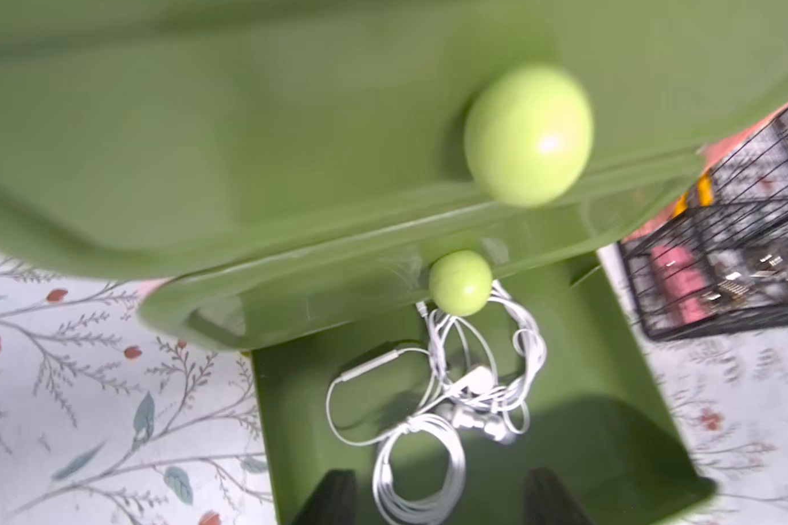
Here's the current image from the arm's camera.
Input: Does the open bottom drawer located at (646, 402) appear on the right-hand side relative to the gripper?
Output: yes
Input: Determine if the end effector, advanced 8 cm along its pointing direction, would still be short of the white earphones located at (456, 396).
Output: yes
Input: what sideways move puts the gripper in line with the white earphones located at (456, 396) (cm)?
Output: right: 1.3 cm
Input: Distance from the jaw tips to the open bottom drawer located at (646, 402) along the approach axis (cm)?
Output: 9.6 cm
